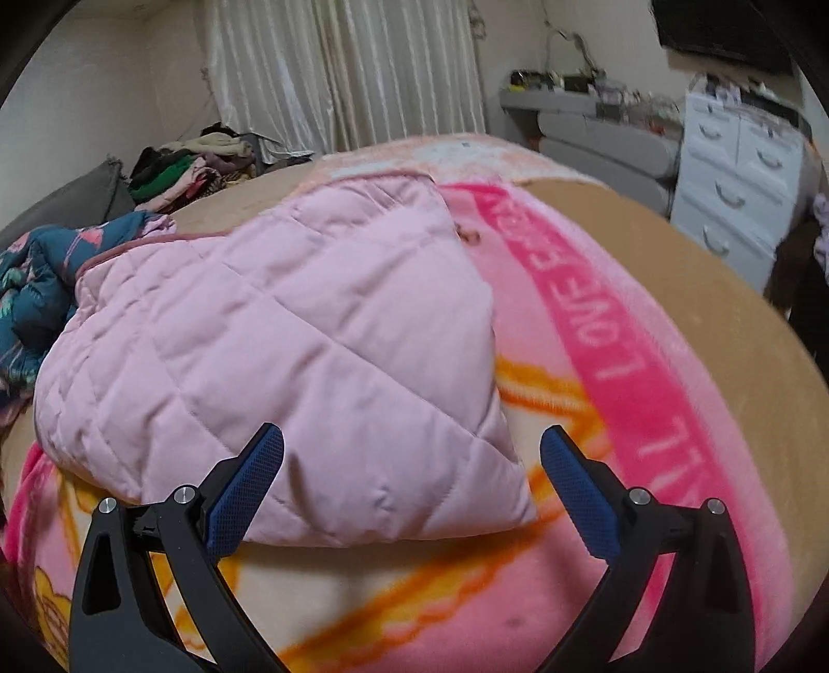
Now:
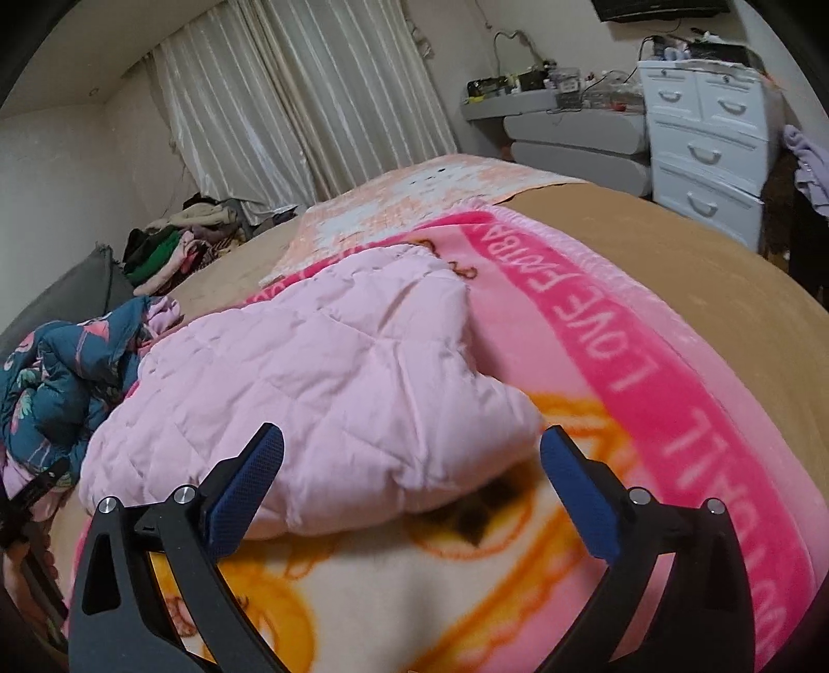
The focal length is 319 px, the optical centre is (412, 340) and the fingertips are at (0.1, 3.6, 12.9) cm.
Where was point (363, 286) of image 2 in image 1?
[366, 231]
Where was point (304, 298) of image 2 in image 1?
[304, 236]
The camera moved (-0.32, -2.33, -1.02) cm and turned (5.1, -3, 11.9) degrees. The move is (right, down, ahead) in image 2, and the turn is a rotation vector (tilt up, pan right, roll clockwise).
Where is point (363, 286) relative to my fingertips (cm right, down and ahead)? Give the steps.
Same point in image 1: (366, 231)
Lens distortion: too large to triangulate
Estimated depth ≈ 27.4 cm
Right of the camera ≈ -4.3 cm
Down from the camera ≈ -4.8 cm
From the fingertips = (right, down, depth) − fingertips = (-4.3, -4.8, 27.4) − (0.1, 3.6, 12.9) = (-4.4, -8.4, 14.5) cm
Between the fingers? no
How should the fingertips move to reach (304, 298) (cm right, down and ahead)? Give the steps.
Same point in image 1: (304, 236)
Lens distortion: too large to triangulate
Estimated depth ≈ 28.6 cm
Right of the camera ≈ -10.2 cm
Down from the camera ≈ -4.0 cm
From the fingertips = (right, down, depth) − fingertips = (-10.2, -4.0, 28.6) − (0.1, 3.6, 12.9) = (-10.3, -7.6, 15.7) cm
Between the fingers? no
